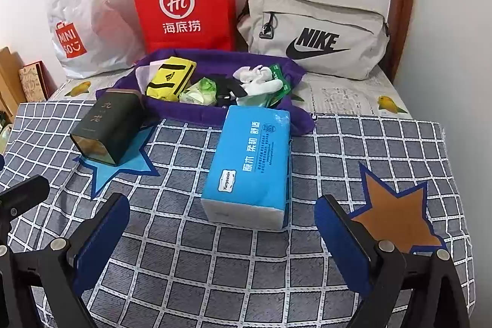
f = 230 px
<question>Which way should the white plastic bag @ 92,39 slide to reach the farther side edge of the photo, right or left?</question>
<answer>right</answer>
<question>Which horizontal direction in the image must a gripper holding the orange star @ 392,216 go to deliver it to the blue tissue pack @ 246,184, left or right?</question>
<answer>left</answer>
